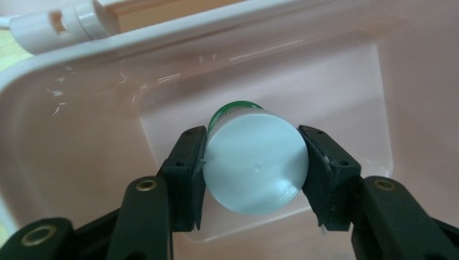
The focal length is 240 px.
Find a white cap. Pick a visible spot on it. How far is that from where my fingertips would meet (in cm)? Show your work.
Where the fingertips would meet: at (249, 145), depth: about 11.4 cm
White cap: at (256, 156), depth: about 8.8 cm
Forward = object depth - fingertip depth = 8.8 - 11.4 = -2.6 cm
Right of the fingertips: about 0.0 cm
Down from the fingertips: about 0.2 cm
Total distance = sqrt(forward^2 + right^2 + down^2) = sqrt((-2.6)^2 + 0.0^2 + 0.2^2) = 2.6 cm
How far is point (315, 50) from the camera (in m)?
0.189
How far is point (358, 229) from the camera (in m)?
0.071
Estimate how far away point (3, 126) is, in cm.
6.5
